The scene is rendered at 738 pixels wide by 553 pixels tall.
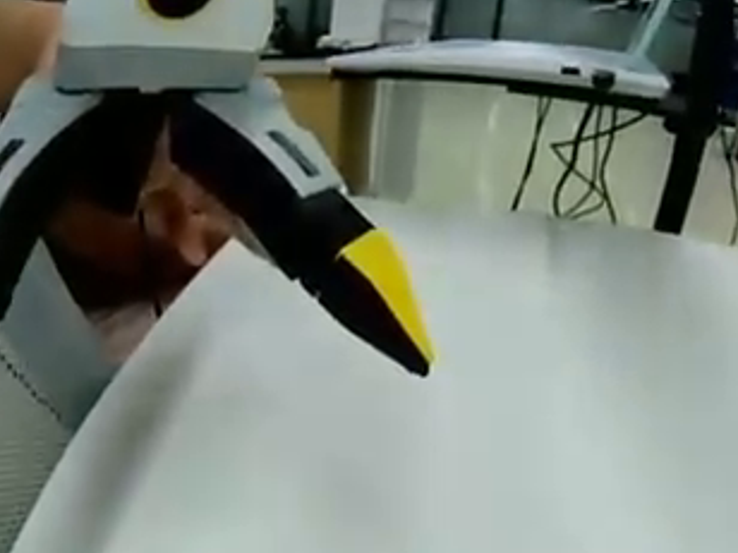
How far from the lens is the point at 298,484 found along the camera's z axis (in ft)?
0.634

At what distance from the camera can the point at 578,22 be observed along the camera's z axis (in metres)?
4.723

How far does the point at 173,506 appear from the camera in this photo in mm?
184

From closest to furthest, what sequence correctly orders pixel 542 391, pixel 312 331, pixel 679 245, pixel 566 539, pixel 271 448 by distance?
pixel 566 539 < pixel 271 448 < pixel 542 391 < pixel 312 331 < pixel 679 245

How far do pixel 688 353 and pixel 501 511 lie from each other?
0.176 m

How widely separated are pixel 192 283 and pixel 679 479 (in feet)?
1.060

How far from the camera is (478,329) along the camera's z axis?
0.289m

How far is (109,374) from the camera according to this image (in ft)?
0.856

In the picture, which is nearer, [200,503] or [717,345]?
[200,503]

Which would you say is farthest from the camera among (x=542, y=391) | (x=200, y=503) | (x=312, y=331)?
(x=312, y=331)

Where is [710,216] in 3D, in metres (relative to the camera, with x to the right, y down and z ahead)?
(2.276, -0.509, 2.901)

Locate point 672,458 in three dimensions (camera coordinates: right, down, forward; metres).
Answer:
(0.137, 0.082, 0.190)

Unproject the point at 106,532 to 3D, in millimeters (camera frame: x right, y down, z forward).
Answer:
(-117, 95, 171)

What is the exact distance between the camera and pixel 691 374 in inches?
9.64

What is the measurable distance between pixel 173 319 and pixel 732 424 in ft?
1.091

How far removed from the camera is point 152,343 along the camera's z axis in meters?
0.286

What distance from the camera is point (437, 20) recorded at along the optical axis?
17.058 ft

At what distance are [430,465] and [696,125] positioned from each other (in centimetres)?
46.6

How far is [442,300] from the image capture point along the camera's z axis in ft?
1.040

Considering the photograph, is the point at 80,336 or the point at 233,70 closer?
the point at 233,70

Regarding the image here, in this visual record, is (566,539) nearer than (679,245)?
Yes

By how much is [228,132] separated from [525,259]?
26.6 cm
